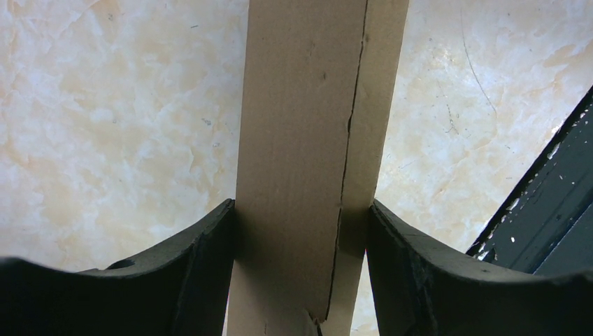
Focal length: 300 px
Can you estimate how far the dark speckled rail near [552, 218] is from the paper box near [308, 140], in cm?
Straight line: 33.6 centimeters.
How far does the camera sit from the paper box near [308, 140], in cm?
Approximately 10.6 centimeters.
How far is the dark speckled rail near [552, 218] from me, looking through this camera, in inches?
Roughly 12.2 inches from the viewpoint.
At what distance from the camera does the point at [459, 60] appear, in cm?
28.5 centimeters, roughly.
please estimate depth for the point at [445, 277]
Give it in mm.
64 millimeters or so.
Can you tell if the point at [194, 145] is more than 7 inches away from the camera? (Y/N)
Y.
